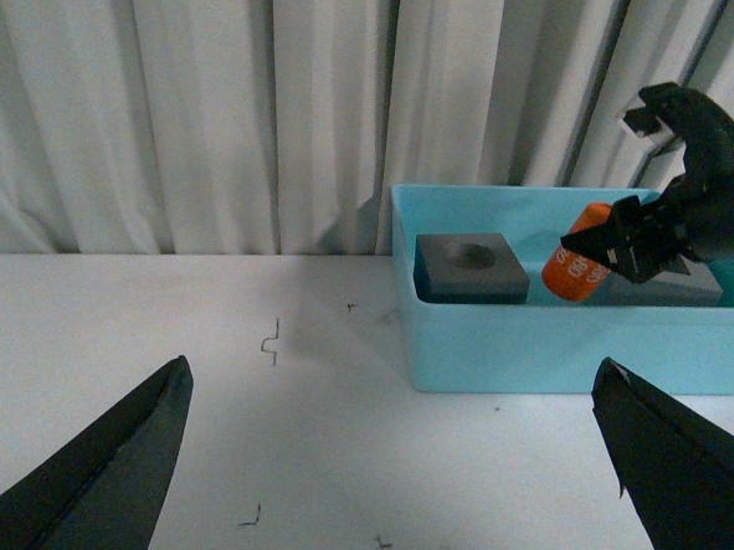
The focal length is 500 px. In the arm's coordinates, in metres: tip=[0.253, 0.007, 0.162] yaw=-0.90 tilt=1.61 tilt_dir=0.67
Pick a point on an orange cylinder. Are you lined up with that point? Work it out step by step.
Orange cylinder: at (570, 276)
Going straight down, the gripper lands: below the image
Offset right in the image ≈ 0.203 m
Offset up in the image ≈ 0.297 m
Image right, in the arm's axes = (cos(yaw), sin(yaw)) = (cos(-0.90), sin(-0.90)) = (0.622, -0.783)
Image up, in the arm's axes = (-sin(yaw), cos(yaw)) = (0.783, 0.622)
Move = offset right × image right + offset up × image up = 0.203 × (0.622, -0.783) + 0.297 × (0.783, 0.622) = (0.359, 0.026) m
Goal = tip + move = (0.253, 0.007) + (0.359, 0.026) = (0.612, 0.033) m
Length of the move = √(0.359² + 0.026²) = 0.360 m
Lined up (within 0.02 m)? 0.360 ≥ 0.02, so no
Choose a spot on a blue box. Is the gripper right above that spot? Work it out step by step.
Blue box: at (540, 358)
Going straight down, the gripper lands: below the image
Offset right in the image ≈ 0.169 m
Offset up in the image ≈ 0.247 m
Image right, in the arm's axes = (cos(yaw), sin(yaw)) = (cos(-0.90), sin(-0.90)) = (0.622, -0.783)
Image up, in the arm's axes = (-sin(yaw), cos(yaw)) = (0.783, 0.622)
Move = offset right × image right + offset up × image up = 0.169 × (0.622, -0.783) + 0.247 × (0.783, 0.622) = (0.299, 0.021) m
Goal = tip + move = (0.253, 0.007) + (0.299, 0.021) = (0.552, 0.028) m
Length of the move = √(0.299² + 0.021²) = 0.300 m
Lined up (within 0.02 m)? 0.300 ≥ 0.02, so no
